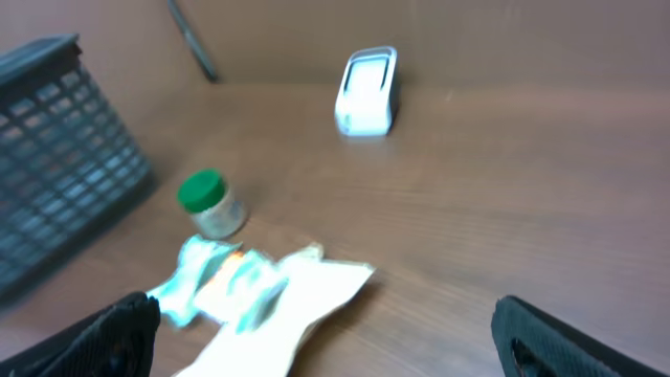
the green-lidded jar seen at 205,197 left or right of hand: Left.
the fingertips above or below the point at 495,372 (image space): Above.
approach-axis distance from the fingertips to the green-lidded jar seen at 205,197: 32 centimetres.
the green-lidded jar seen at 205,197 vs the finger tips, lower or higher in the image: Higher.
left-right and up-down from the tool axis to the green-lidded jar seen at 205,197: Left: 17 centimetres, down: 12 centimetres.
